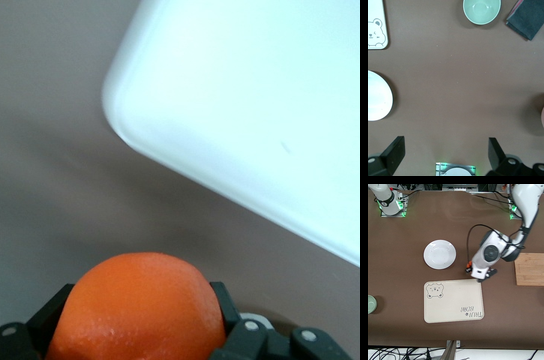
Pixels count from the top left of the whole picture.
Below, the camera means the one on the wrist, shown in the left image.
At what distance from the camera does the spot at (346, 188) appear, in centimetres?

24.9 cm

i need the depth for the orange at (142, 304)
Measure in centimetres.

9.7 cm

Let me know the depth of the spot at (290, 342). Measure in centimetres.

10.5 cm

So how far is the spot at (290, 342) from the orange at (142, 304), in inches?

2.2 in

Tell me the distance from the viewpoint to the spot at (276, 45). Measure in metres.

0.214 m

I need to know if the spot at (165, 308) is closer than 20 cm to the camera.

yes

